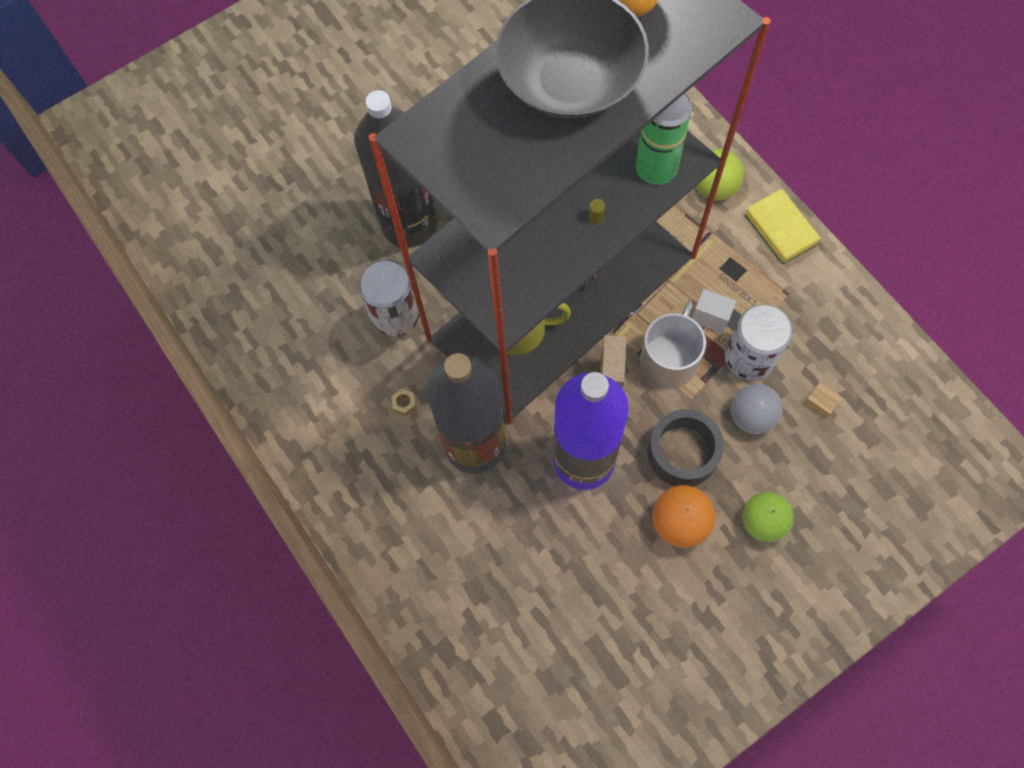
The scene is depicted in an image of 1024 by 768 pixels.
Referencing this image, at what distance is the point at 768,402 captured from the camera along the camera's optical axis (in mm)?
1360

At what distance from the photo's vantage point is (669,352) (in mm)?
1457

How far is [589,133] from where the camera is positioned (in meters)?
0.980

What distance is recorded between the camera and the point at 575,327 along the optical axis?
1.470 metres

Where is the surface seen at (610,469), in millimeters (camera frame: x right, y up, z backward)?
(133, -115, -1346)

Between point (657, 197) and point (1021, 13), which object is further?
point (1021, 13)

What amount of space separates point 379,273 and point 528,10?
1.659 ft

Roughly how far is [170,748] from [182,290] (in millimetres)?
928

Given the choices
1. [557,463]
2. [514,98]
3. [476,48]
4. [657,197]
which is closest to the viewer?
[514,98]

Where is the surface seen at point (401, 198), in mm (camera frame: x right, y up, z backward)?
(-154, 259, -1396)

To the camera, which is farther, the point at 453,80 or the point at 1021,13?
the point at 1021,13

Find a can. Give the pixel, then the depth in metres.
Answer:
[389,297], 1.384 metres

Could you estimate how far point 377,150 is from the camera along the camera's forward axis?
1000mm

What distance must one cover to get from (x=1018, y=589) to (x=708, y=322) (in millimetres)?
993

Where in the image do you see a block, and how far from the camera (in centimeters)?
(823, 400), 140.8 centimeters

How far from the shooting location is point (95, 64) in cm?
244.3

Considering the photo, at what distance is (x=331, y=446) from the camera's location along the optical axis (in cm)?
142.8

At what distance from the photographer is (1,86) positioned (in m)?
1.515

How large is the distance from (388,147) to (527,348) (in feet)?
1.694
